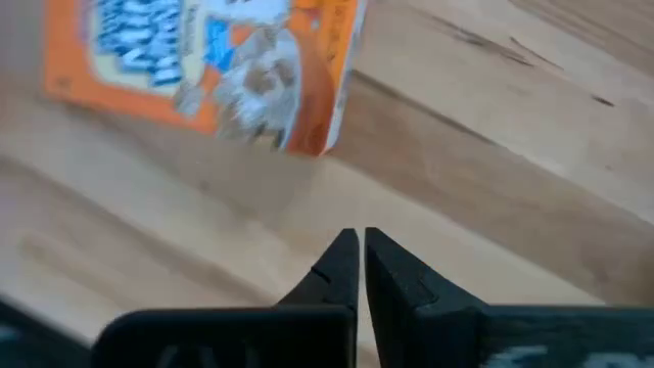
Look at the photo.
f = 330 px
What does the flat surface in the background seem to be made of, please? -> Wood
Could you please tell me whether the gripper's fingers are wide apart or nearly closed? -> Nearly closed
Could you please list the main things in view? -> Orange package, wooden surface, black gripper fingers
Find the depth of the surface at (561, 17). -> 14.3 centimetres.
